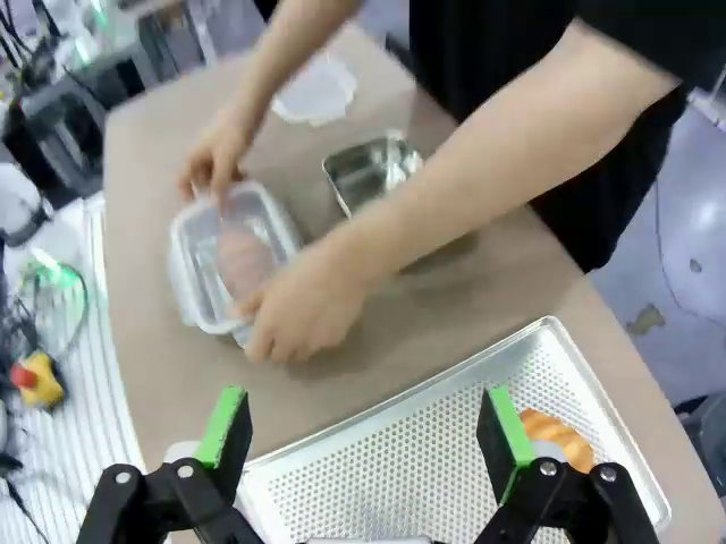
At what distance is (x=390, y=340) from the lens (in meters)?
0.463

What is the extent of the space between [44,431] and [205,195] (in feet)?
1.744

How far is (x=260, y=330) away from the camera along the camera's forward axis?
370mm

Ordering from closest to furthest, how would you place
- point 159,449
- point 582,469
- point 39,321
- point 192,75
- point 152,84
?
point 582,469, point 159,449, point 39,321, point 192,75, point 152,84

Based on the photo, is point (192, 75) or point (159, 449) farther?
point (192, 75)

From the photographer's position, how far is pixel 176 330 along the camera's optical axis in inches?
19.05

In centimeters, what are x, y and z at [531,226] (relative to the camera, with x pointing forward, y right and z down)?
(52.7, 22.9, -7.5)

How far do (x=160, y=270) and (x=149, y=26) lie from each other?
5.262ft

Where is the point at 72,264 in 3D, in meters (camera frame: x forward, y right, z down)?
(0.699, -0.605, -0.034)

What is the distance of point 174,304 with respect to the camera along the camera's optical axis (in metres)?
0.502

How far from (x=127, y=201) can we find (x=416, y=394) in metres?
0.549

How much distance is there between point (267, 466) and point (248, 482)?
0.027m

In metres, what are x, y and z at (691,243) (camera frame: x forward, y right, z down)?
(1.515, 1.571, -0.182)

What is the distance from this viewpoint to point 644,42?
0.758 ft

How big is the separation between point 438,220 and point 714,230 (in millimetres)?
2128

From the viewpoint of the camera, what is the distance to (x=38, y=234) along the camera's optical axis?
61.4 centimetres

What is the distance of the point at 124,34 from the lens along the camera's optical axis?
4.130ft

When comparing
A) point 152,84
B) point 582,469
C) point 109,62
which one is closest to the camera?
point 582,469

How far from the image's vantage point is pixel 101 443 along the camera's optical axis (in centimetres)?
53.8

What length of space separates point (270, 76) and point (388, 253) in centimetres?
29.0

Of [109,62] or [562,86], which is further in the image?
[109,62]

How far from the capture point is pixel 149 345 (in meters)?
0.475

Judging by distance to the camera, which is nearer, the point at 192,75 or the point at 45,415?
the point at 45,415
